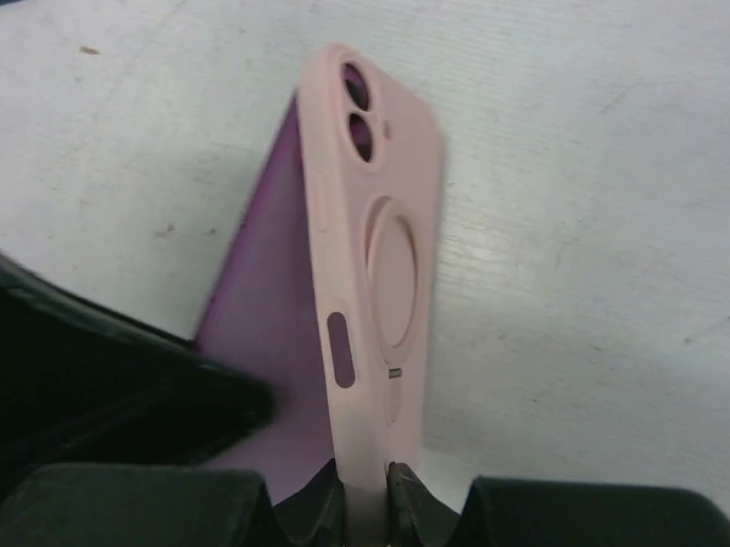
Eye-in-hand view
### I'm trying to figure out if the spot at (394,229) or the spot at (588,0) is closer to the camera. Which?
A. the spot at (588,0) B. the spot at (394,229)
B

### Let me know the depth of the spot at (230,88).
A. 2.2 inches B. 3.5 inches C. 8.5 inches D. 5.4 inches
C

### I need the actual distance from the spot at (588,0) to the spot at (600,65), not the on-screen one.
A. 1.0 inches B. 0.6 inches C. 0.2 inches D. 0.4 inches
A

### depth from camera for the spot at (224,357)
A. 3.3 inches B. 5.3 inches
B

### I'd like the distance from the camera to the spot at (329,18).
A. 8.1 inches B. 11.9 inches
A

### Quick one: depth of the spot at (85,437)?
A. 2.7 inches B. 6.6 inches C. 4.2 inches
C

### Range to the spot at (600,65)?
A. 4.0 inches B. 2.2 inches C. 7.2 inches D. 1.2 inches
C

